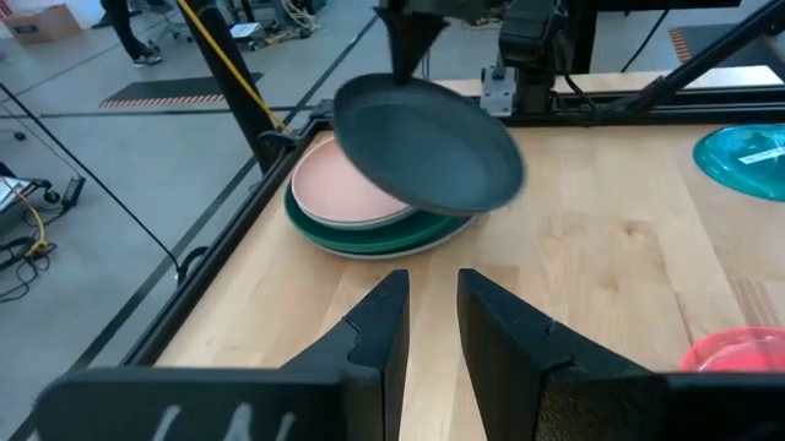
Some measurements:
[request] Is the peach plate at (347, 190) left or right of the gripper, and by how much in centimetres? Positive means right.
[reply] -7.3
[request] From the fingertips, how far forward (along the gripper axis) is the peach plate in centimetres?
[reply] 39.8
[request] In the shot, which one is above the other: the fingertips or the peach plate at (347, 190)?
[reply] the peach plate at (347, 190)
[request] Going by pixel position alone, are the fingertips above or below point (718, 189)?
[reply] below
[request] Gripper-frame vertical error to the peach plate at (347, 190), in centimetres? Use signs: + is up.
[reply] -7.8
